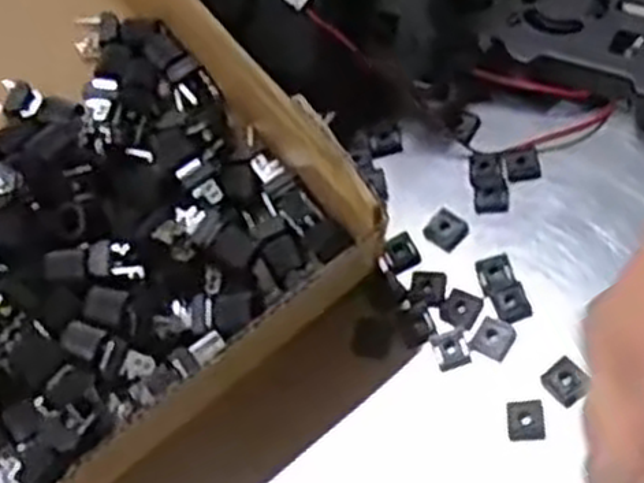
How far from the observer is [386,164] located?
0.411 meters

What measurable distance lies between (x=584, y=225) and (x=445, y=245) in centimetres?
5.4

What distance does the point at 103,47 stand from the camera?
0.412 meters

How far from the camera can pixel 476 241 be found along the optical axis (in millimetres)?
379

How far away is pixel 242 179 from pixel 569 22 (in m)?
0.146

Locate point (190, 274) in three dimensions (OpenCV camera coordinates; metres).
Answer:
(-0.046, 0.012, 0.370)

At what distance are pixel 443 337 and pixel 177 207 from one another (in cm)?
10.6

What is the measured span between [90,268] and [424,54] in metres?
0.150

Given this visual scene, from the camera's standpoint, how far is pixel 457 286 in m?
0.371

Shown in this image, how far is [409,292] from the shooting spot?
1.232ft

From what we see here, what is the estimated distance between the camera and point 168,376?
0.344 m

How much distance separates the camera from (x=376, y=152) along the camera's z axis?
41.5 cm

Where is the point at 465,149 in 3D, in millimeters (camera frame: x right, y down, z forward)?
(58, -37, 402)

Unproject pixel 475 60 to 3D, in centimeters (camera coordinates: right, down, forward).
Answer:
(6.2, -7.3, 40.4)

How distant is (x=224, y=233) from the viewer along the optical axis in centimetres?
36.5

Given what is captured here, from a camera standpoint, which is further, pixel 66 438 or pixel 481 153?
pixel 481 153

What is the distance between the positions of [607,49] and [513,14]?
4.4 cm

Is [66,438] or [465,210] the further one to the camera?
[465,210]

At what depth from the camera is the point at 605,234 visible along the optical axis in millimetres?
372
